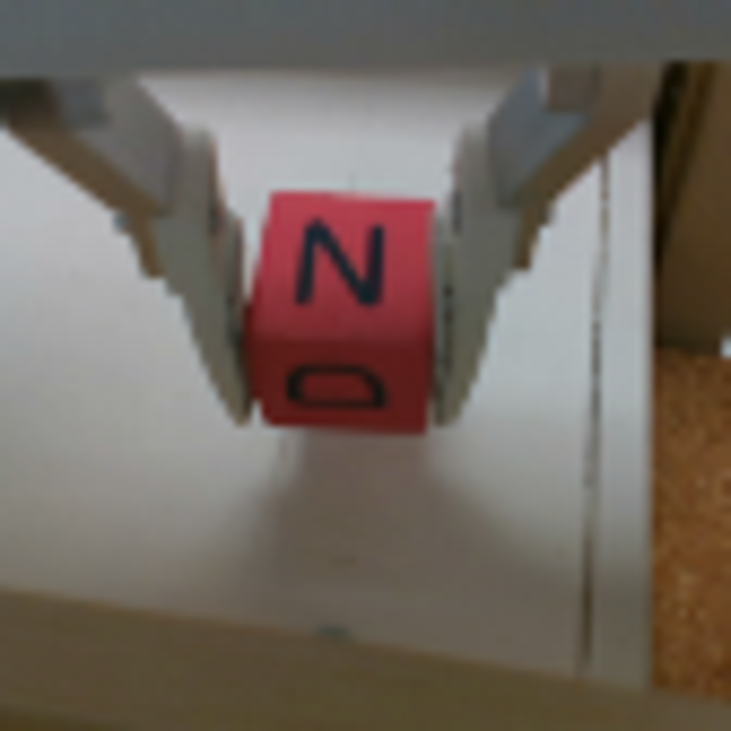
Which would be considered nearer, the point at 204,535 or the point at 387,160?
the point at 204,535

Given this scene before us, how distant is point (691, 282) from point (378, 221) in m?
0.18

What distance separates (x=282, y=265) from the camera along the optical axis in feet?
0.61

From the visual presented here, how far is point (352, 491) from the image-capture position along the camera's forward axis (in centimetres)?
21.1

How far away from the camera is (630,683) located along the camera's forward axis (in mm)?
182

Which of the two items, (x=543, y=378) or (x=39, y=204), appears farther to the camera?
(x=39, y=204)

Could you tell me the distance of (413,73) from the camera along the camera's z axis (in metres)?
0.29

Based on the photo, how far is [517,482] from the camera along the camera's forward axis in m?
0.21

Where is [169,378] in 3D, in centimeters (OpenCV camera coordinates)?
(-5.2, 0.3, 23.2)

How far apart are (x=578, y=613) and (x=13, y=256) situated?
0.582 ft

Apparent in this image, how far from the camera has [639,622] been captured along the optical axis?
19.0 cm

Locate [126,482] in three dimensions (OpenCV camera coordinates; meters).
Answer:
(-0.058, 0.027, 0.215)

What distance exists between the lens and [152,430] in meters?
0.22

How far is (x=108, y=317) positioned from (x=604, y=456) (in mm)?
132

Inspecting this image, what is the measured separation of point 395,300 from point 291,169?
106mm

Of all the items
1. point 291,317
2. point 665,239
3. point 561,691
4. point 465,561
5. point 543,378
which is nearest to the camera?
point 561,691

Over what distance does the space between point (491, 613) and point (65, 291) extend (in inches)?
5.58

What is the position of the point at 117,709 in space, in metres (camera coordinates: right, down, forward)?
(-0.031, 0.042, 0.113)

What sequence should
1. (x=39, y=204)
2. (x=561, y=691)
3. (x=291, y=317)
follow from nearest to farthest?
(x=561, y=691) < (x=291, y=317) < (x=39, y=204)

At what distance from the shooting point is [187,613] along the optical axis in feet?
0.64

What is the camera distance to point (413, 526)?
0.675ft

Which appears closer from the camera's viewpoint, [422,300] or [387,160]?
[422,300]
